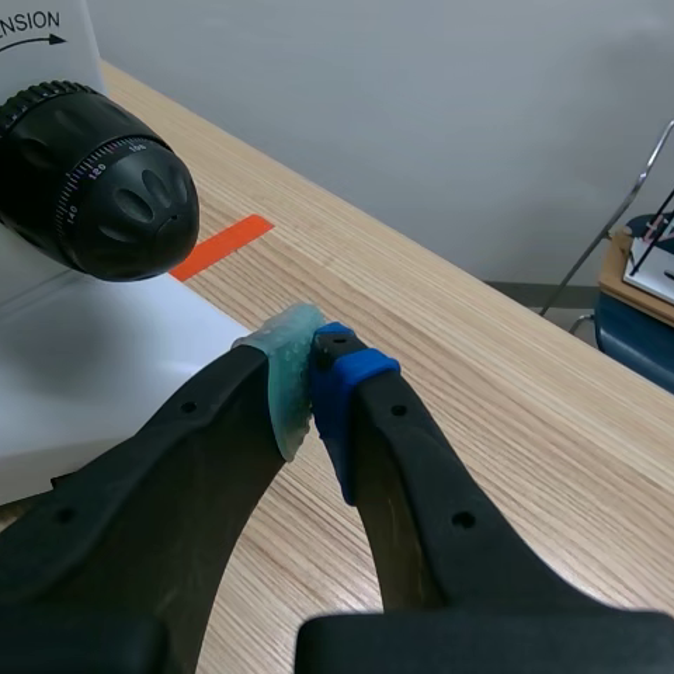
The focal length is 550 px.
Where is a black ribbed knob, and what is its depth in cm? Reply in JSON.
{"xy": [89, 184], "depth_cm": 15.8}
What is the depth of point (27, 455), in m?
0.201
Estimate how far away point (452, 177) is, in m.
1.170
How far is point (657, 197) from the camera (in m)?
1.166
